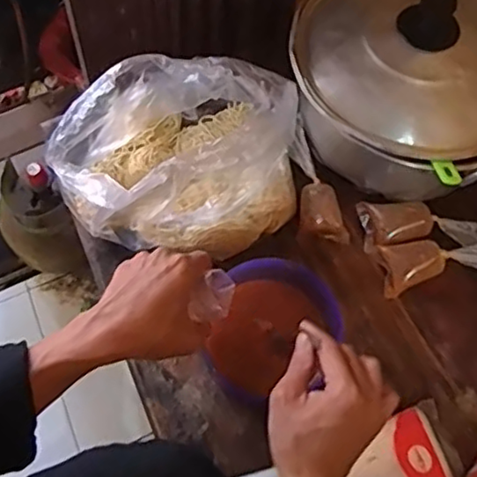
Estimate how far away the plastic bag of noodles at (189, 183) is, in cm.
67.8
